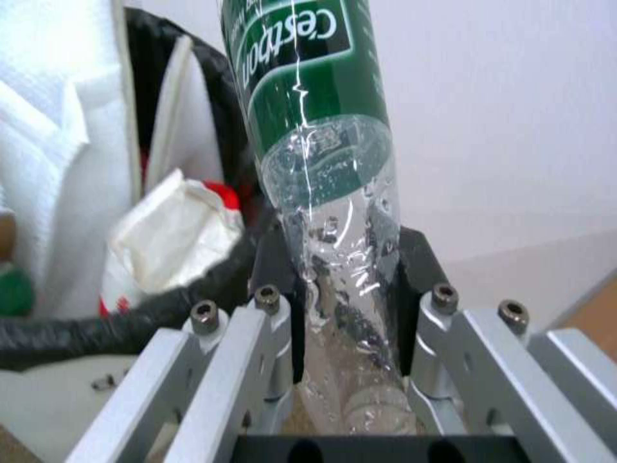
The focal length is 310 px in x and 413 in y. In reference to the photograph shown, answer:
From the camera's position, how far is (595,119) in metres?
0.34

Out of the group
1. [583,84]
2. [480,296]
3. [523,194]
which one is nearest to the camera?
[583,84]

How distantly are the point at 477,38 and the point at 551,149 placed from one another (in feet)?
0.44

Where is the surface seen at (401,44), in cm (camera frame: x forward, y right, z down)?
(44.1, 13.0, -19.8)

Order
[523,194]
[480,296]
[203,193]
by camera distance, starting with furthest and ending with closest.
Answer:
[480,296], [523,194], [203,193]

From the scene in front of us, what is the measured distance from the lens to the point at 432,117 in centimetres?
44.3

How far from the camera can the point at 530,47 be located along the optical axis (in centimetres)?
35.3

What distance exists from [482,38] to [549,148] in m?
0.13

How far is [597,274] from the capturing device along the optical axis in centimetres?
37.7

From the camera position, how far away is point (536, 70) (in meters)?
0.36

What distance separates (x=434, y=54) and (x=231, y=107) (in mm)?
286

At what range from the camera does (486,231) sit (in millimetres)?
444

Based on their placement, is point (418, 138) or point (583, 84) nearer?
point (583, 84)

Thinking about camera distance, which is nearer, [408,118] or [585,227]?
[585,227]

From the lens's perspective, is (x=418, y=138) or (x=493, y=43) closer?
(x=493, y=43)

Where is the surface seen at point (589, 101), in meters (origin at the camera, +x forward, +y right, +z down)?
(0.337, 0.301, -0.105)

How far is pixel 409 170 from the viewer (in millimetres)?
491

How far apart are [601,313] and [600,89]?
0.18 m

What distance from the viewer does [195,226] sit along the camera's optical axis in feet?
0.83

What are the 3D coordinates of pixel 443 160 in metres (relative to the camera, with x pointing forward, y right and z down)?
(0.452, 0.194, -0.077)

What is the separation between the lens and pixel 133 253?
22.6cm

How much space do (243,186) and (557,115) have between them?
357mm
